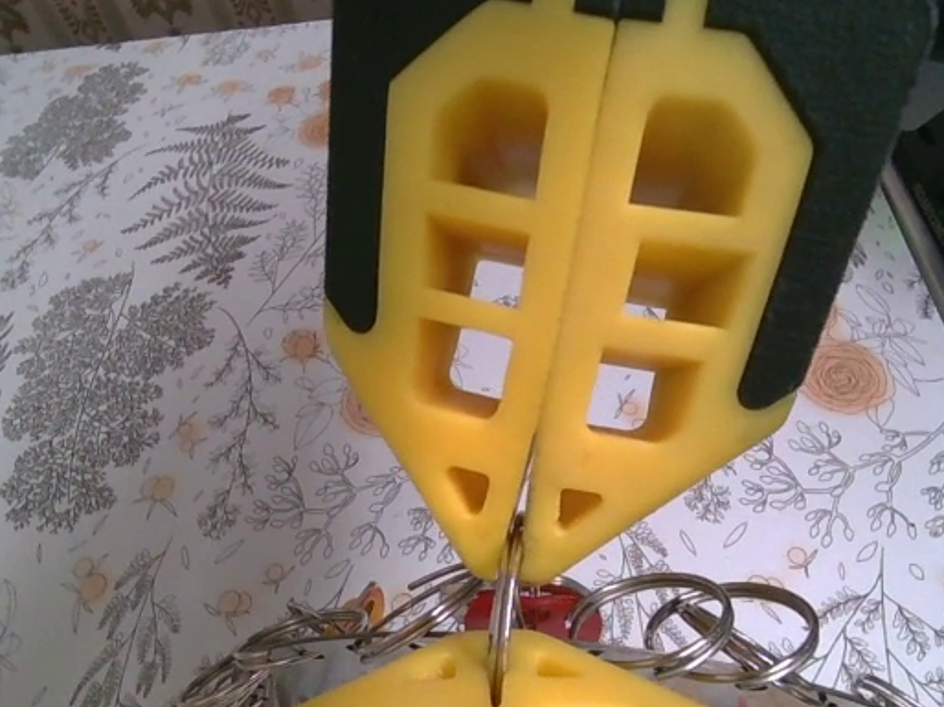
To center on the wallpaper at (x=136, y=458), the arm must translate left.
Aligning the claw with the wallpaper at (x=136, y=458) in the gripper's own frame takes 6 in left and 4 in down.
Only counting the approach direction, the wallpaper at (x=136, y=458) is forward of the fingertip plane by 8 in.
